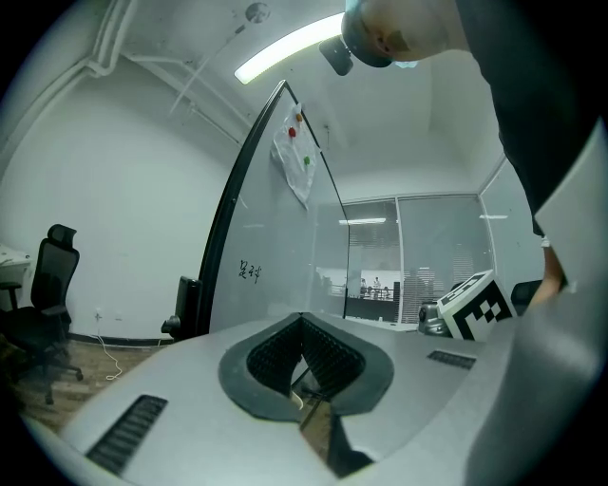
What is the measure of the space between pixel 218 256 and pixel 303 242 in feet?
0.846

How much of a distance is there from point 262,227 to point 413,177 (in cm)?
236.9

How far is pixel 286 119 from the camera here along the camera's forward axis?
0.304m

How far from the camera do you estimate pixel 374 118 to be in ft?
5.583

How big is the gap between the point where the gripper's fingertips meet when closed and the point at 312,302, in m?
0.381

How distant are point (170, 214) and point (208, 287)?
192.4 cm

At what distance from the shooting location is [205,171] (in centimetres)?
170.8

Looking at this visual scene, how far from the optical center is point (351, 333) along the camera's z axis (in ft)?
0.222

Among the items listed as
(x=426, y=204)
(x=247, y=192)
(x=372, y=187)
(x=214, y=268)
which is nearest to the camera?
(x=214, y=268)

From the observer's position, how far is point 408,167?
1717mm

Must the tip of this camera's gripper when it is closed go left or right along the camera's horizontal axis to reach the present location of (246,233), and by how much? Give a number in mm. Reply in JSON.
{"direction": "left", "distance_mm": 94}

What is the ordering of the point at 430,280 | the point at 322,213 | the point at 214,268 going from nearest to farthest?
the point at 214,268 < the point at 322,213 < the point at 430,280

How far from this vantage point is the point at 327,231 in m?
0.626

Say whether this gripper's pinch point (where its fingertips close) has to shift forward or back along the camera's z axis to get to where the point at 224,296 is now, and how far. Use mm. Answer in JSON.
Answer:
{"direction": "forward", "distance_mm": 62}

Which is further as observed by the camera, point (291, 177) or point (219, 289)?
point (291, 177)

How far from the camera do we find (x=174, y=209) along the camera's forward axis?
1.378 metres

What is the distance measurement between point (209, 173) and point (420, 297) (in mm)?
3216

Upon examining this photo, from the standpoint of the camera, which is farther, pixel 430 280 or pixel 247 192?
pixel 430 280

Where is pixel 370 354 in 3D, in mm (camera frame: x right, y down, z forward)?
(29, 48, 49)

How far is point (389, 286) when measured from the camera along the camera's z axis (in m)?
1.519

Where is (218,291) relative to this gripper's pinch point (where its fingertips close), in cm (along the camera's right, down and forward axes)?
(-11.6, 1.0, 5.5)

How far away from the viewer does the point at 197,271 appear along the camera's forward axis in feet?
5.320

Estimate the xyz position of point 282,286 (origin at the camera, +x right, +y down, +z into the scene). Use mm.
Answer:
(-43, 94, 302)

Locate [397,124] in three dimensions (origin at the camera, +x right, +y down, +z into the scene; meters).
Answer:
(1.557, -1.944, 1.686)

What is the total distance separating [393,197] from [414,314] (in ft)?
4.959

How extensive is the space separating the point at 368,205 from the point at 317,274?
1.749 m

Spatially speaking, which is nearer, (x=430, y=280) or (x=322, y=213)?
(x=322, y=213)
